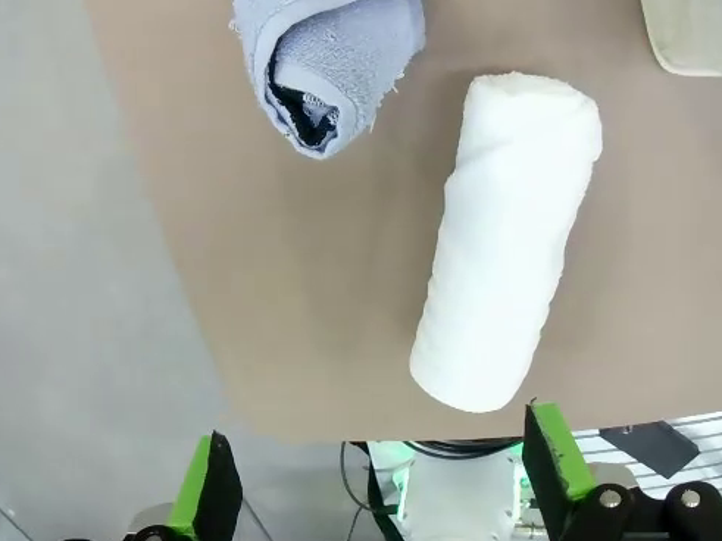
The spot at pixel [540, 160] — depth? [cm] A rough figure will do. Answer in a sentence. The distance from the camera to the spot at pixel [540, 160] is 26 centimeters.
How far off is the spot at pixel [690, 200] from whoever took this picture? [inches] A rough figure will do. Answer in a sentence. The spot at pixel [690, 200] appears at a camera distance of 13 inches.
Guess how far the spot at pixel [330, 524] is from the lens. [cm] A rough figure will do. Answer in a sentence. From the lens, the spot at pixel [330, 524] is about 196 centimeters away.
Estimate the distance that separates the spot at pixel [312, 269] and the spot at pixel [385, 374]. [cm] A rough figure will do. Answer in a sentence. The direct distance between the spot at pixel [312, 269] and the spot at pixel [385, 374] works out to 11 centimeters.
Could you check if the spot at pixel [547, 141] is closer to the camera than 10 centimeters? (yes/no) No.
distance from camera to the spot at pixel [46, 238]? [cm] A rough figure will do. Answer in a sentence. The z-distance from the camera to the spot at pixel [46, 238] is 155 centimeters.
